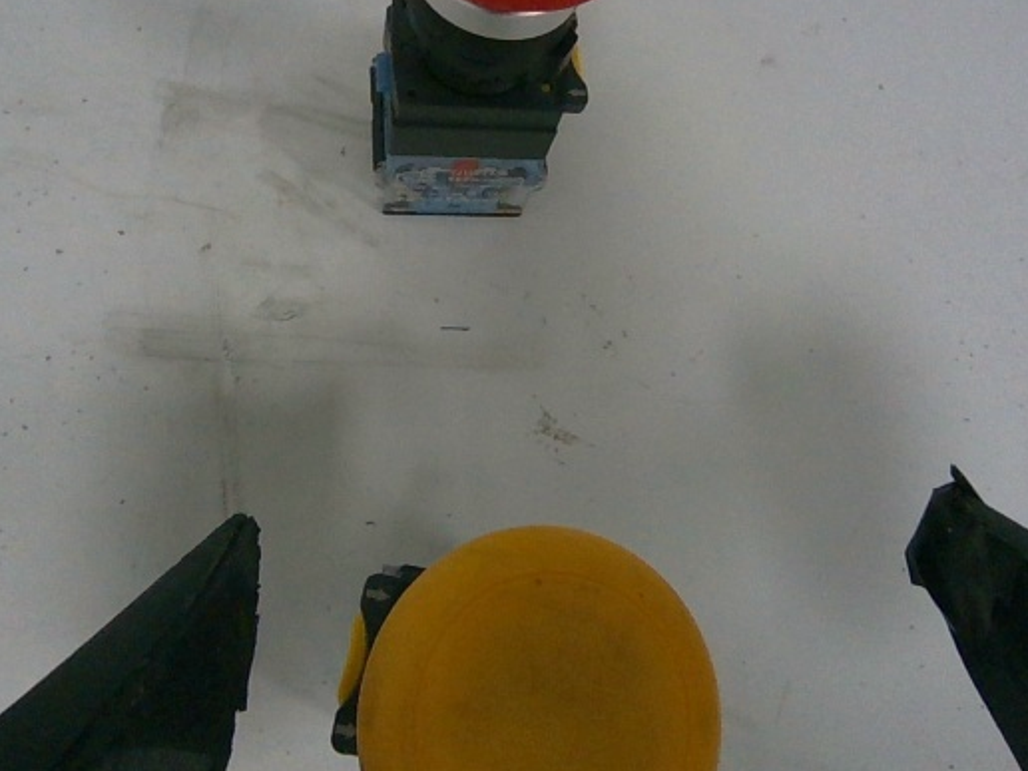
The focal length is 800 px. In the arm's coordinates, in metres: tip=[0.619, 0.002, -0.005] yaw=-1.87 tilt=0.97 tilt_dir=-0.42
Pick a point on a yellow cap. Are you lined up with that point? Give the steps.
Yellow cap: at (540, 676)
Going straight down, the gripper lands at: (558, 516)
Gap right in the image ≈ -0.006 m
Gap up in the image ≈ -0.019 m
Image right, in the arm's axes = (cos(yaw), sin(yaw)) = (cos(-1.87), sin(-1.87)) = (-0.295, -0.956)
Image up, in the arm's axes = (-sin(yaw), cos(yaw)) = (0.956, -0.295)
Move = gap right × image right + gap up × image up = -0.006 × (-0.295, -0.956) + (-0.019) × (0.956, -0.295) = (-0.016, 0.011) m
New position = tip + move = (0.619, 0.002) + (-0.016, 0.011) = (0.603, 0.013) m
Distance to move = √((-0.016)² + 0.011²) = 0.019 m
Lined up (within 0.02 m)? 0.019 < 0.02, so yes
